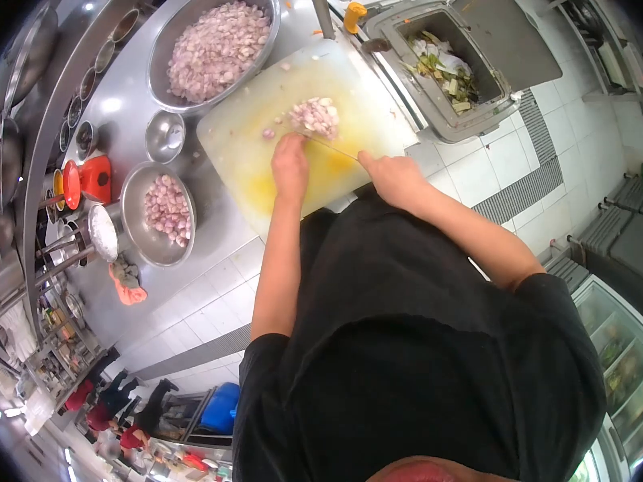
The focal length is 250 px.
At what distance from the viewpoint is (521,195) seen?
1.28 m

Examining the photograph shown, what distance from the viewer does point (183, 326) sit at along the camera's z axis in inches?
80.48

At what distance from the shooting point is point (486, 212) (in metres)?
1.36

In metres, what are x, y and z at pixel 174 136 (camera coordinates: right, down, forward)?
(-0.408, -0.291, 0.555)

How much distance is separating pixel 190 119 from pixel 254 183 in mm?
261

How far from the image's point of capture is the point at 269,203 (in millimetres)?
569

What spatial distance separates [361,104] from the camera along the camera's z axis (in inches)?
18.71

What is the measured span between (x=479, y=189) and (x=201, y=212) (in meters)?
1.51

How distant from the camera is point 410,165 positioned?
1.274 feet

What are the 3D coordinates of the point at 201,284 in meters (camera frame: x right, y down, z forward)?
(-0.971, 0.347, 1.820)

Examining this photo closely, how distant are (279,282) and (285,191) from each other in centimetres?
17.4

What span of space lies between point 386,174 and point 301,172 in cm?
16.6

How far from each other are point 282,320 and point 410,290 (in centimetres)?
23.8

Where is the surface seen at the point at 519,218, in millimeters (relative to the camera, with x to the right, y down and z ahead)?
(1393, -171, 1334)

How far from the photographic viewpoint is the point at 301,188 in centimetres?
47.6

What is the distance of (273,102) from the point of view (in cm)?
48.0

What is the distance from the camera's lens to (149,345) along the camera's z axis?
2.35 meters

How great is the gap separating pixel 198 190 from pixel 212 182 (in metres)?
0.06
